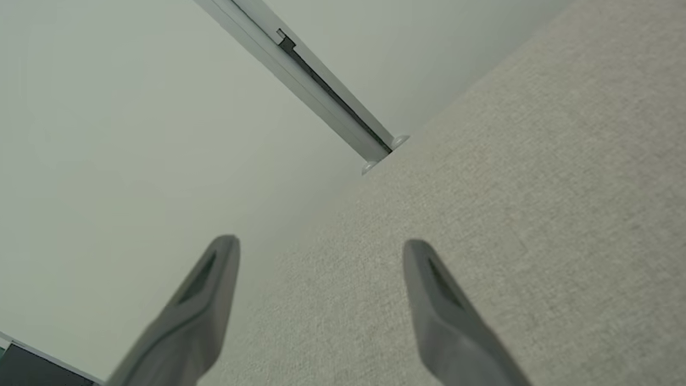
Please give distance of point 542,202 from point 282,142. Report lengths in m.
0.539
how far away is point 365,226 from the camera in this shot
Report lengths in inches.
13.7
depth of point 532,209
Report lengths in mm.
229
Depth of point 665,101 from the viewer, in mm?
216
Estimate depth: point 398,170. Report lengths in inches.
15.0
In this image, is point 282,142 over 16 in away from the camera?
Yep
